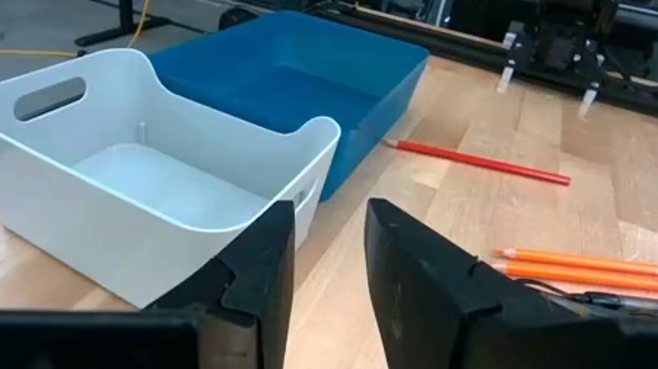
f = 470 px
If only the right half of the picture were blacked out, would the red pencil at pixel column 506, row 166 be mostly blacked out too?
Yes
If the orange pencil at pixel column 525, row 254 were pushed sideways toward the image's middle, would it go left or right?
Left
